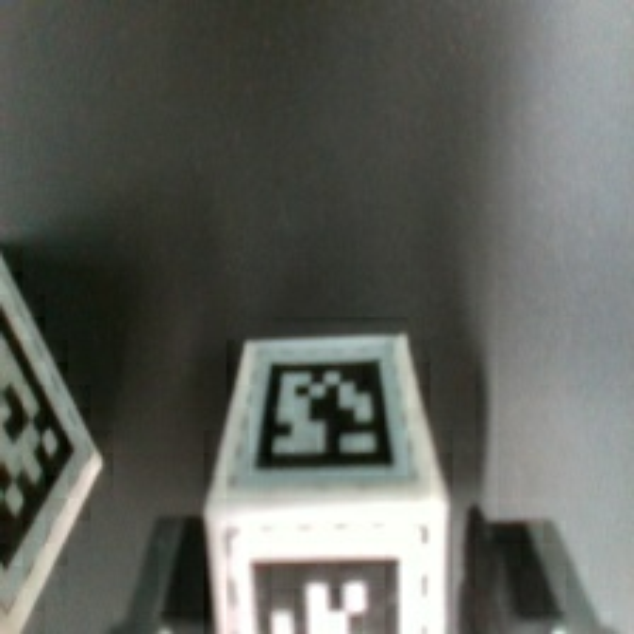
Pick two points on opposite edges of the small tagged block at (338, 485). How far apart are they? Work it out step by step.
Real size ≈ 3.1 cm
Edges: (213, 485), (442, 485)
Apparent size = 442 − 213 = 229 px
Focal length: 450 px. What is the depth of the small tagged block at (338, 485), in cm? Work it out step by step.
Depth = focal length × real size ÷ apparent size = 450 × 3.1 ÷ 229 = 6.1 cm
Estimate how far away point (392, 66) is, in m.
0.076
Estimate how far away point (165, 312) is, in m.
0.085
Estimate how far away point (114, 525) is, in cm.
9.4
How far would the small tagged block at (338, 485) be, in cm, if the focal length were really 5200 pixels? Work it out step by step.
Depth = focal length × real size ÷ apparent size = 5200 × 3.1 ÷ 229 = 70.4 cm
